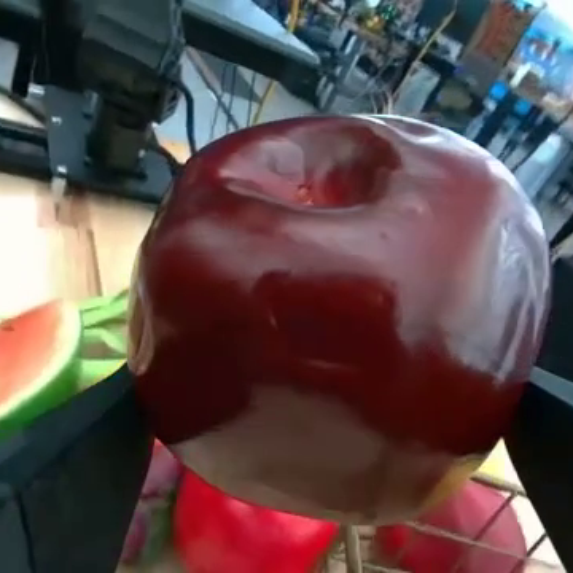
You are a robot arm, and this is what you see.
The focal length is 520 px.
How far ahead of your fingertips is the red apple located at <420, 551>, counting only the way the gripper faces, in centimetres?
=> 10.3 centimetres
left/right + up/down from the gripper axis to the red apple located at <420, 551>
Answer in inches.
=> right: 2.3 inches, down: 6.3 inches
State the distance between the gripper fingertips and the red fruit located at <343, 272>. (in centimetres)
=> 4.4 centimetres
